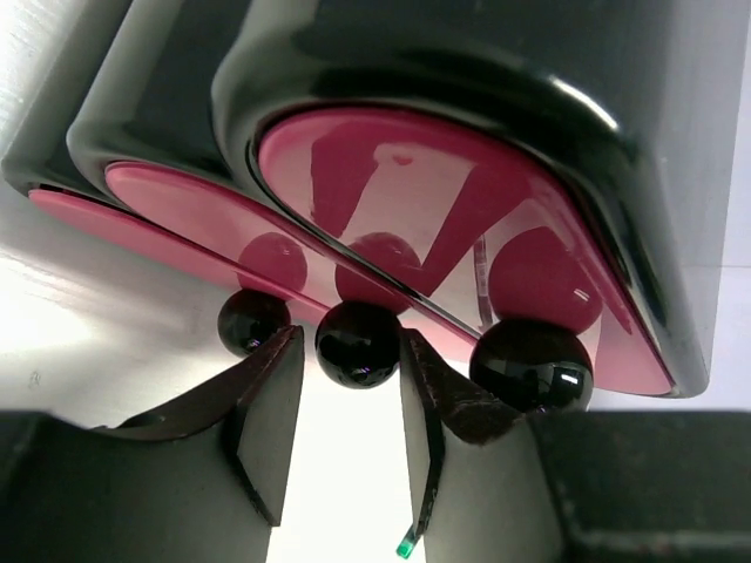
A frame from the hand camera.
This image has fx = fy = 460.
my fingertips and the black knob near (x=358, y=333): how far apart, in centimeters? Close to 0.4 centimeters.
